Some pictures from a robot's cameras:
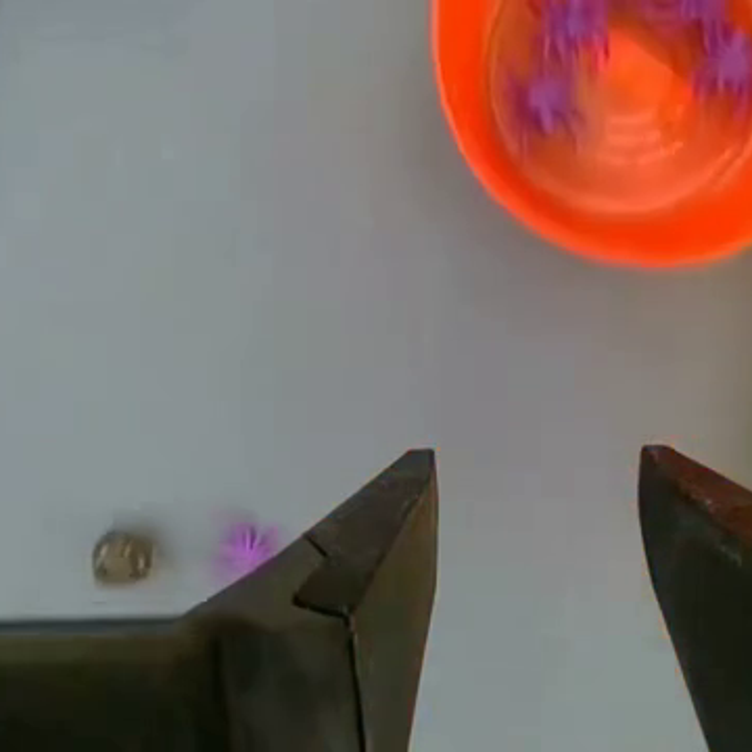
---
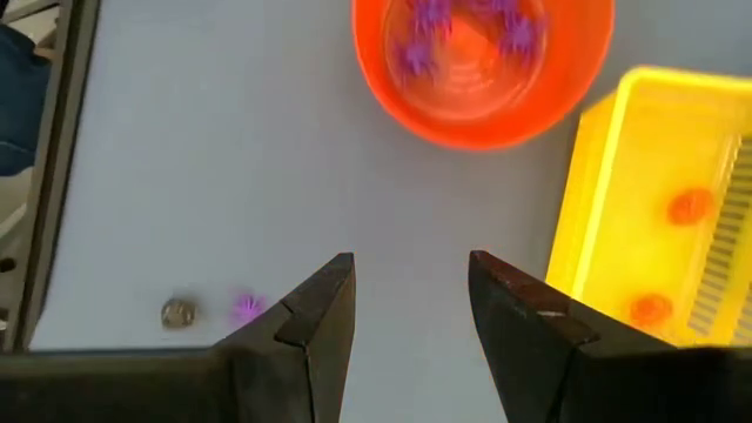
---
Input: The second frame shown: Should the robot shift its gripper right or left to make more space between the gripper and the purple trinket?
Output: Right.
